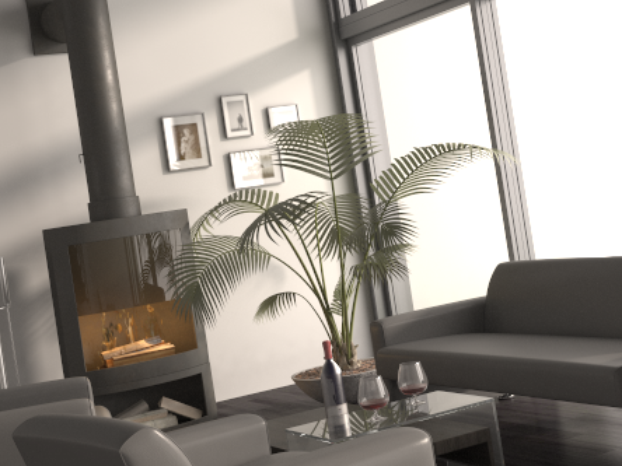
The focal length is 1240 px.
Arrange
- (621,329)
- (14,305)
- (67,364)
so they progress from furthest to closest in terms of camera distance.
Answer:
1. (14,305)
2. (67,364)
3. (621,329)

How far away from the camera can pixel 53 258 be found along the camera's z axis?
6962 millimetres

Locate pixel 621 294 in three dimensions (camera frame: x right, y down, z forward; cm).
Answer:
(136, 27, 540)

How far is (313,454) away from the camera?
10.4ft

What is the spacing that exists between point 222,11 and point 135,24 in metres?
0.60

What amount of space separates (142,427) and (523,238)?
4.37m

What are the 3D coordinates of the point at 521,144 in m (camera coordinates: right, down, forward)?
(1.56, -0.65, 9.09)

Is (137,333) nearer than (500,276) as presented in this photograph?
No

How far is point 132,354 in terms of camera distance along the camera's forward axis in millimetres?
7109

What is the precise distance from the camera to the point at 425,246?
342 inches

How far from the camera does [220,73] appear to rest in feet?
26.5

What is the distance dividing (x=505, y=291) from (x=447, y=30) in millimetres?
3165

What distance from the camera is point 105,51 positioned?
279 inches

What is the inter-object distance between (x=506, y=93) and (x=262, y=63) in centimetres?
188

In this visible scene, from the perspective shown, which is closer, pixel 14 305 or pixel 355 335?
pixel 14 305

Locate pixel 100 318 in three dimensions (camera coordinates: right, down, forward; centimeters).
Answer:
(-122, 49, 733)

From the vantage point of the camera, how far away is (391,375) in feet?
19.6

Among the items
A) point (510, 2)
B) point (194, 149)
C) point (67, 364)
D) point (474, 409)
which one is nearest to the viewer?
point (474, 409)

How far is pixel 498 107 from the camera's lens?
7.01 metres

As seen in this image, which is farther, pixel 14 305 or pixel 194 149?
pixel 194 149

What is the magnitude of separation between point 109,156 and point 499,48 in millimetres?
2298

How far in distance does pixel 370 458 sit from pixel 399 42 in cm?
582

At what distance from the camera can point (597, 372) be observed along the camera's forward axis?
14.9 feet
